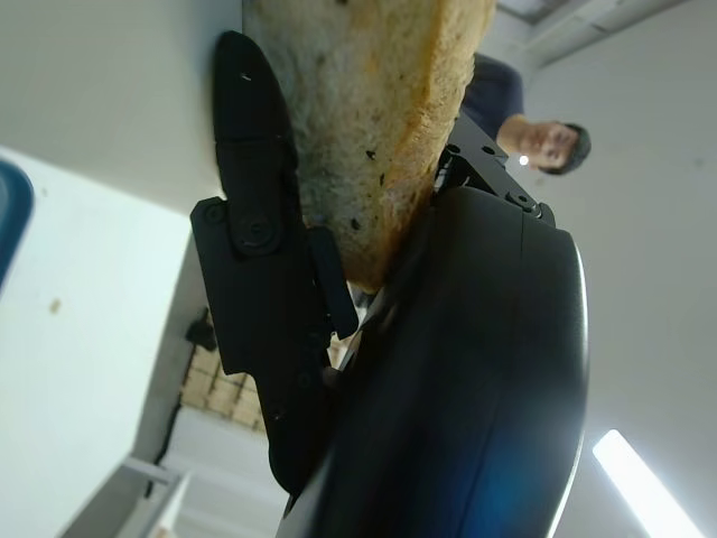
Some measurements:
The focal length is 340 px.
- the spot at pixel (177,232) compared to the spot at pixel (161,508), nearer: spot at pixel (177,232)
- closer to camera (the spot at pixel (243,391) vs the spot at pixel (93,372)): spot at pixel (93,372)
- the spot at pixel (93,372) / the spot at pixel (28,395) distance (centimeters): 9.6
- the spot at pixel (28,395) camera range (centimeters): 30.9
